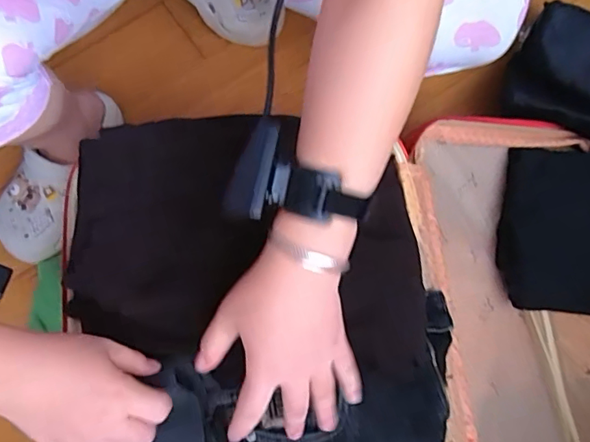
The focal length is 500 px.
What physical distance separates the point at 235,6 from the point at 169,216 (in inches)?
14.79

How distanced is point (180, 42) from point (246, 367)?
0.556 metres

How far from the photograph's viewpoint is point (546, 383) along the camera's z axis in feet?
2.087

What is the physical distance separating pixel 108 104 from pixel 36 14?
1.065 ft

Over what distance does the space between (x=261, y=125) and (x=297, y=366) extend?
0.180 m

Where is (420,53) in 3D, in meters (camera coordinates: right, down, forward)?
(0.077, -0.103, 0.311)

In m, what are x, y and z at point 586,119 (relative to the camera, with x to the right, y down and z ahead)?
(0.366, -0.128, 0.646)

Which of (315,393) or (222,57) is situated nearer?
(315,393)

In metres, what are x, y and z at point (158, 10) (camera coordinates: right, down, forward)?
(-0.206, -0.318, 0.753)

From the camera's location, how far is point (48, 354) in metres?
0.362

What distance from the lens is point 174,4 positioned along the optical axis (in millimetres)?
755

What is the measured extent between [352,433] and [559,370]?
13.40 inches

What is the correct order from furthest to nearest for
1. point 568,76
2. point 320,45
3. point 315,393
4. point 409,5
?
point 568,76, point 315,393, point 320,45, point 409,5

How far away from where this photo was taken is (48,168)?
629 millimetres

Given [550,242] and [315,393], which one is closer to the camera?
[315,393]

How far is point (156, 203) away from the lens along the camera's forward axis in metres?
0.468

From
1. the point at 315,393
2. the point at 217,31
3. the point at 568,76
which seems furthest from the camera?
the point at 217,31

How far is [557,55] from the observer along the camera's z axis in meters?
0.648

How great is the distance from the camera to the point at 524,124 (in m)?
0.617

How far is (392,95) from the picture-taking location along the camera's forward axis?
31.4 centimetres

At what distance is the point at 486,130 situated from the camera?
0.607 m

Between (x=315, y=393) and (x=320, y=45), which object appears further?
(x=315, y=393)

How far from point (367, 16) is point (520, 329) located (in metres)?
0.496
